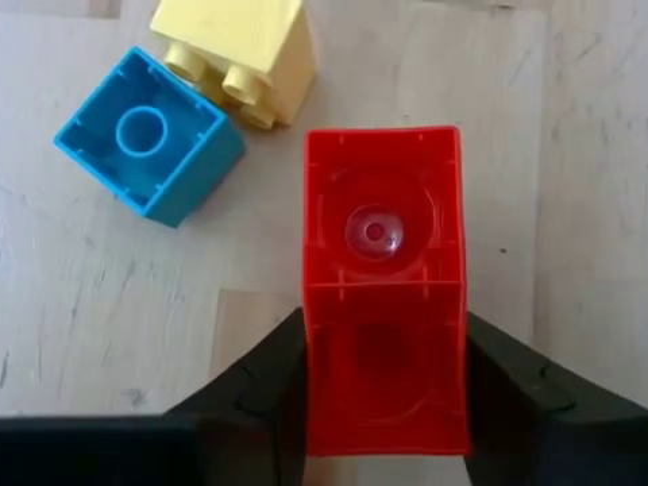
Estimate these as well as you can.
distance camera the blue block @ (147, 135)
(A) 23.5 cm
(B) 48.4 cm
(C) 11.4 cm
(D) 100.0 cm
C
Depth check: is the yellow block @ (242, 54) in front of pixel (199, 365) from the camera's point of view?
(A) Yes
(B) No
A
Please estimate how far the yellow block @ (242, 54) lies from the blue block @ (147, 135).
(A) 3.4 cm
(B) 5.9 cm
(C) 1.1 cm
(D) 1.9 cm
A
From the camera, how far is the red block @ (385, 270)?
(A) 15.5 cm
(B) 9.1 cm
B
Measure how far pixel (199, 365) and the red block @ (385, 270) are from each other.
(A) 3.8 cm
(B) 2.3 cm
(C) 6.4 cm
C
